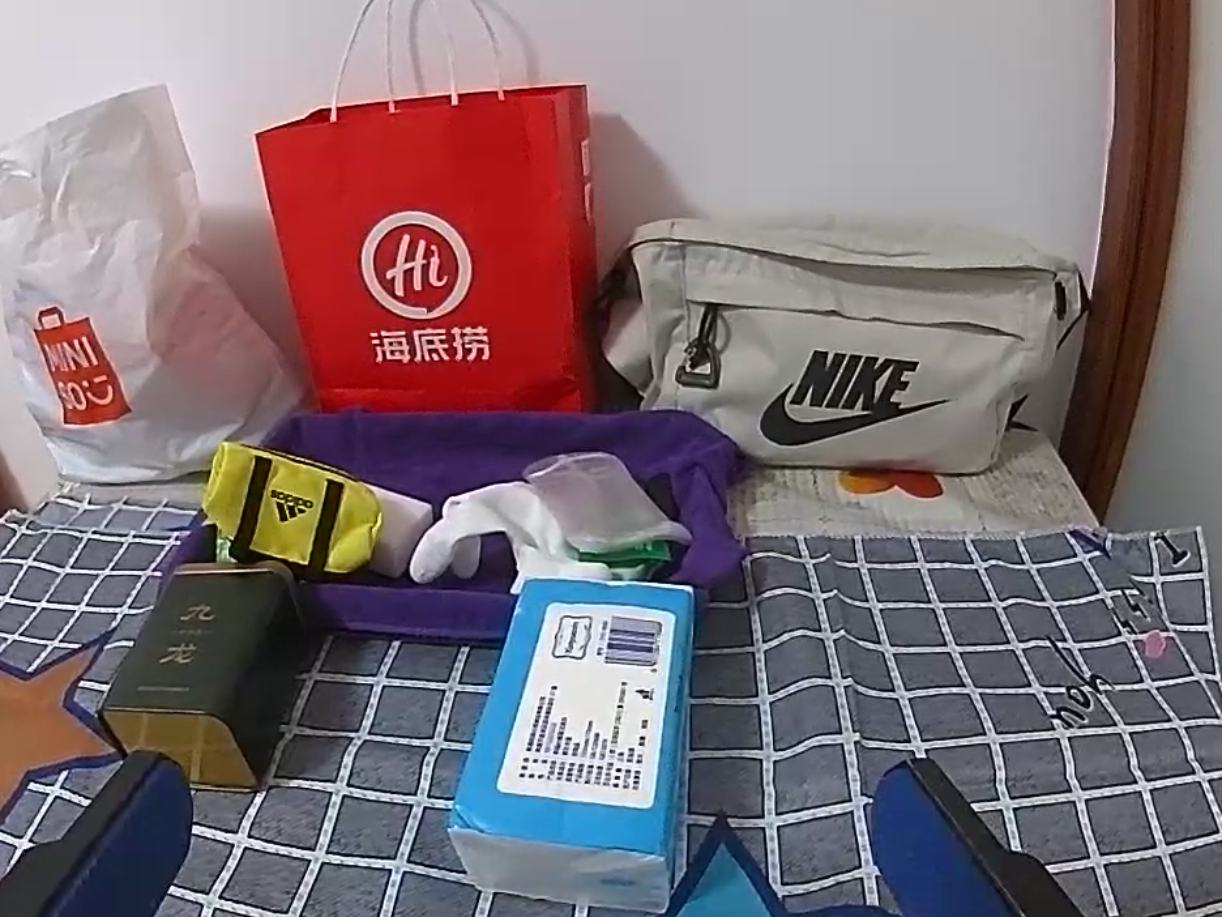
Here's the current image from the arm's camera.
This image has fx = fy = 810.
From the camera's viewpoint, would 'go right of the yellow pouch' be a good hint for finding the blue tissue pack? yes
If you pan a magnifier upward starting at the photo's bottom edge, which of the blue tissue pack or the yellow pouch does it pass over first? the blue tissue pack
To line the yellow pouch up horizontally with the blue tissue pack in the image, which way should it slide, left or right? right
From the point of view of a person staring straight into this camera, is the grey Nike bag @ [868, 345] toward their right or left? left
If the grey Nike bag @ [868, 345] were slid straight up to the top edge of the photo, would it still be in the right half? yes
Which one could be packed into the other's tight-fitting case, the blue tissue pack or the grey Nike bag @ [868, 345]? the blue tissue pack
